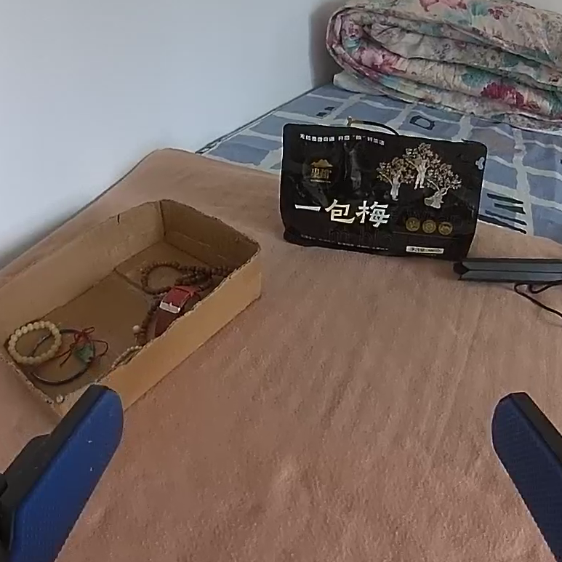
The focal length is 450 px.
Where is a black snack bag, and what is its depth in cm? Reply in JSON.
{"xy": [354, 188], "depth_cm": 51.6}
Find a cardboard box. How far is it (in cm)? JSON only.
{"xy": [87, 283], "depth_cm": 46.2}
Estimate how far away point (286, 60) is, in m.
1.055
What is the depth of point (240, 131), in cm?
92.3
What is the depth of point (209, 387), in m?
0.378
